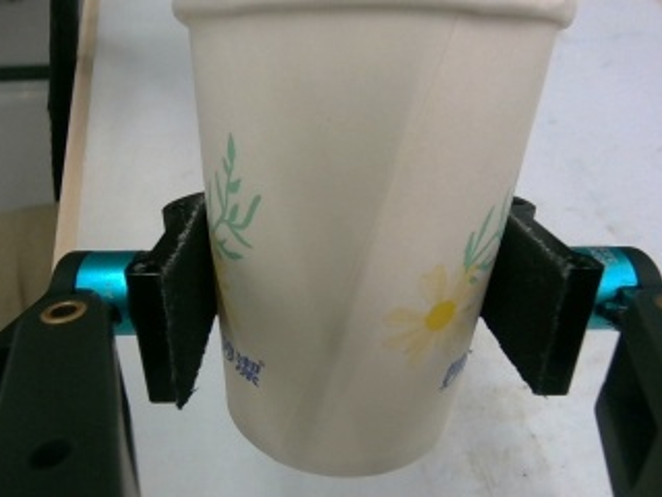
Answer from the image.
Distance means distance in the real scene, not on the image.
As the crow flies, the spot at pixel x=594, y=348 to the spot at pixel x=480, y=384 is 6.2 cm.
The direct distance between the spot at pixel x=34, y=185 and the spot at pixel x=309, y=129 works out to 122.9 cm.
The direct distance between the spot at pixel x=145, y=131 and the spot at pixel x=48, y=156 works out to 103.4 cm.
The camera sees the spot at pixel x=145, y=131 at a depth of 28.2 cm.
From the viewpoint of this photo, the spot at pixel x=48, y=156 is 110.7 cm away.
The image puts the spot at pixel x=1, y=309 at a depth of 30.4 cm.
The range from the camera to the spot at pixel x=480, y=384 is 20.5 cm.
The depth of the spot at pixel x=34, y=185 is 104.9 cm.
